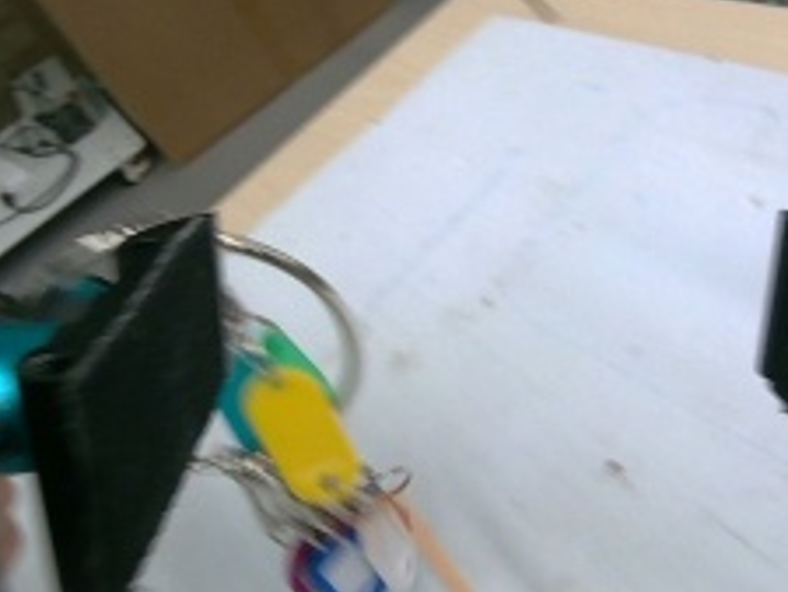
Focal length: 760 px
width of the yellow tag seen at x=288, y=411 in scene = 2.1 centimeters.
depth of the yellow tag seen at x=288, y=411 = 20.8 centimeters.
